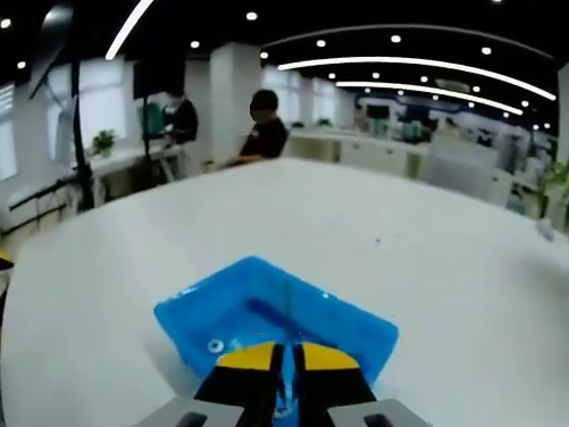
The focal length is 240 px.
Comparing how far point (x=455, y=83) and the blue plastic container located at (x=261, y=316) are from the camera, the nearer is the blue plastic container located at (x=261, y=316).
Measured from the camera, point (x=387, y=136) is 4.5 m away.
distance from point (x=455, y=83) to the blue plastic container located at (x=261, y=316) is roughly 5.4 m
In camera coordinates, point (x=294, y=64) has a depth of 4.4 m.
